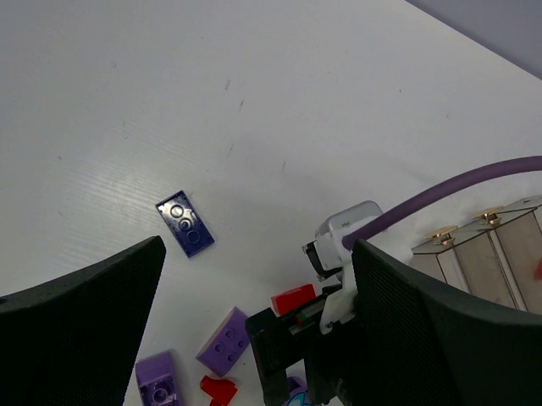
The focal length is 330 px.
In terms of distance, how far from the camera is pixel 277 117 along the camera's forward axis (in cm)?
39.0

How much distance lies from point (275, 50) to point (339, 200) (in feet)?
0.655

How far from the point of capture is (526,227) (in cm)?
46.3

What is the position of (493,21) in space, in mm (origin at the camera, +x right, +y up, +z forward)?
(326, 268, 479)

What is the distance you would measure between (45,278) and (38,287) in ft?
0.864

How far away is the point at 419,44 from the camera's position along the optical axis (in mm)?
465

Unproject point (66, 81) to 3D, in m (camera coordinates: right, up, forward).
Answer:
(-0.208, 0.127, 0.335)

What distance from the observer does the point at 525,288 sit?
44.7 cm

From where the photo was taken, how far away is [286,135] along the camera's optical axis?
1.279ft

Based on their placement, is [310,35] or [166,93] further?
[310,35]

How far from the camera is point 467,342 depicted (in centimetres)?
6.2

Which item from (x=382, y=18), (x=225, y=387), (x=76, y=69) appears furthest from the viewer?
(x=382, y=18)

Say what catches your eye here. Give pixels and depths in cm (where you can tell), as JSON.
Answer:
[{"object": "purple cable", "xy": [437, 192]}, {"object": "dark purple plate", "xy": [185, 223], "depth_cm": 34.1}]

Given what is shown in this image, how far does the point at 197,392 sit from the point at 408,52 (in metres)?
0.495

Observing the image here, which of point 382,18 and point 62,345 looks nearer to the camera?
point 62,345

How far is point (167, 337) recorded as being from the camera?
0.324m

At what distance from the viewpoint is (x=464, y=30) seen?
1.630ft

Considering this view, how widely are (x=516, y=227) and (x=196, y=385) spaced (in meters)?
0.461
